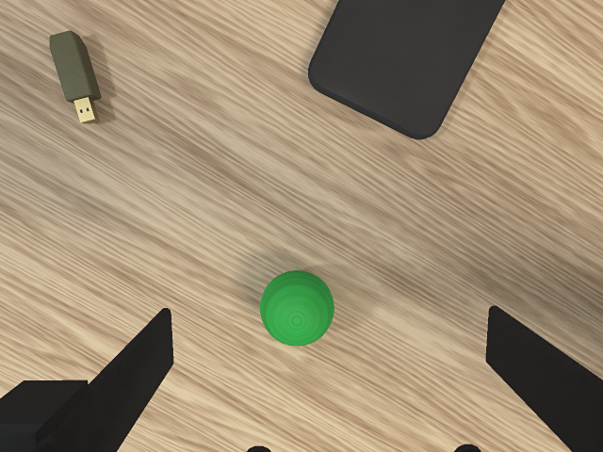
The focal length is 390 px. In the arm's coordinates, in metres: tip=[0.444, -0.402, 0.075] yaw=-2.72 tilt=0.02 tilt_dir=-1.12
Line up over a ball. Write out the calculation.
Ball: pixel (297, 308)
Going straight down, the gripper lands at: (320, 282)
Gap right in the picture ≈ -0.011 m
Gap up in the picture ≈ -0.008 m
Picture right, in the arm's axes = (cos(yaw), sin(yaw)) = (cos(-2.72), sin(-2.72)) = (-0.912, -0.409)
Picture up, in the arm's axes = (-sin(yaw), cos(yaw)) = (0.409, -0.912)
Move = gap right × picture right + gap up × picture up = -0.011 × (-0.912, -0.409) + (-0.008) × (0.409, -0.912) = (0.007, 0.012) m
Goal = tip + move = (0.444, -0.402) + (0.007, 0.012) = (0.451, -0.390) m
Distance to move = √(0.007² + 0.012²) = 0.014 m
Already lined up (within 0.02 m)? 0.014 < 0.02, so yes
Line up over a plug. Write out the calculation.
Plug: pixel (75, 74)
Going straight down, the gripper lands at: (320, 282)
Gap right in the picture ≈ -0.126 m
Gap up in the picture ≈ 0.108 m
Picture right, in the arm's axes = (cos(yaw), sin(yaw)) = (cos(-2.72), sin(-2.72)) = (-0.912, -0.409)
Picture up, in the arm's axes = (-sin(yaw), cos(yaw)) = (0.409, -0.912)
Move = gap right × picture right + gap up × picture up = -0.126 × (-0.912, -0.409) + 0.108 × (0.409, -0.912) = (0.159, -0.047) m
Goal = tip + move = (0.444, -0.402) + (0.159, -0.047) = (0.603, -0.449) m
Distance to move = √(0.159² + (-0.047)²) = 0.166 m
Already lined up (within 0.02 m)? 0.166 ≥ 0.02, so no
